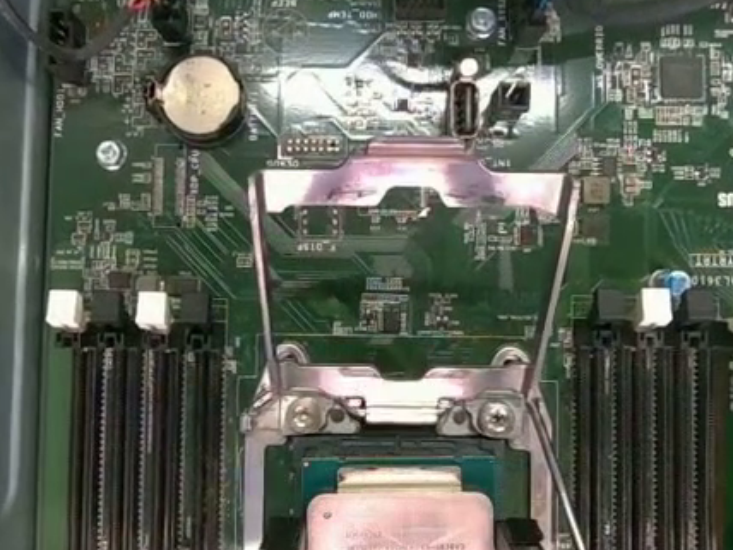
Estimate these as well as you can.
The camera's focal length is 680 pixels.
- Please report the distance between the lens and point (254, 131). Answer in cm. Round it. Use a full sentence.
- From where the picture was taken, point (254, 131) is about 17 cm away.
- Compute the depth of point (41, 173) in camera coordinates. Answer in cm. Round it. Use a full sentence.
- From the viewpoint of this photo, point (41, 173) is 17 cm away.
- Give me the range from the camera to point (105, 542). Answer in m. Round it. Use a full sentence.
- The z-distance from the camera to point (105, 542) is 0.17 m.
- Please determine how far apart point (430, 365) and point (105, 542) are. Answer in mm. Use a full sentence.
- The segment joining point (430, 365) and point (105, 542) has a length of 91 mm.
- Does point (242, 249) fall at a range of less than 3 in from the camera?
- No
